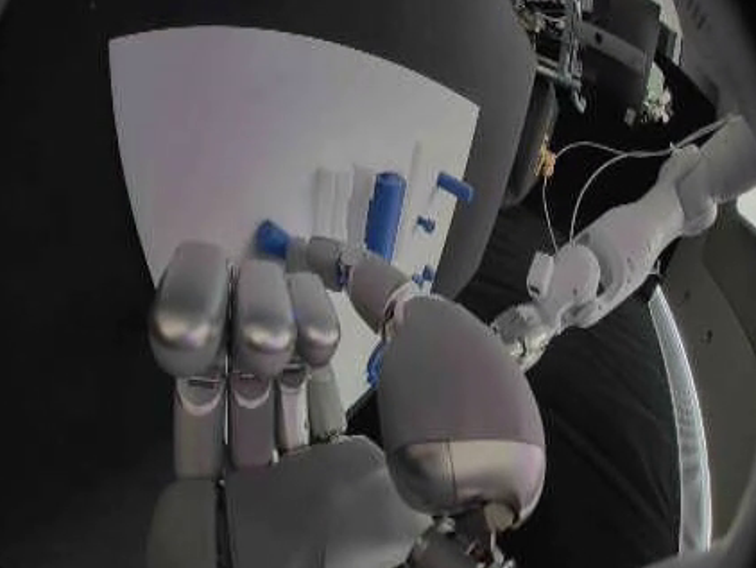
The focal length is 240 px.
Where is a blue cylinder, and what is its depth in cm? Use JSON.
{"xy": [387, 214], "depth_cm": 17.1}
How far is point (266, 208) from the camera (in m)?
0.133
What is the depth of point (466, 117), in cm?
24.2
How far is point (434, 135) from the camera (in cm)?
21.2
